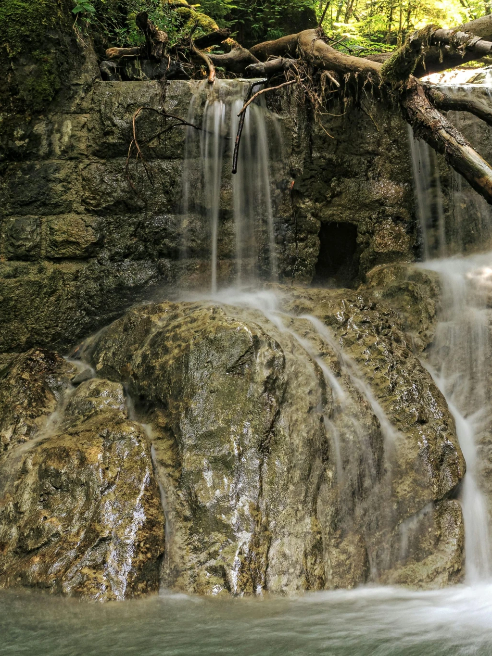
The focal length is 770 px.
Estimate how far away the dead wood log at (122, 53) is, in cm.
711.3
